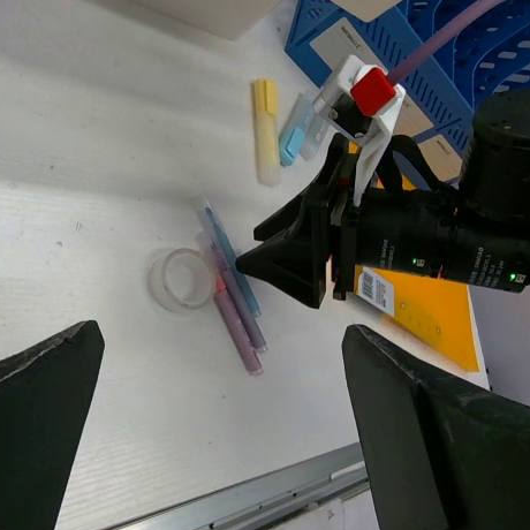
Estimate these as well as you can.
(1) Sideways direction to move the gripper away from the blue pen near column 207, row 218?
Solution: right
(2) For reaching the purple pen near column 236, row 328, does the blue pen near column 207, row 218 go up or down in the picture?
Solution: down
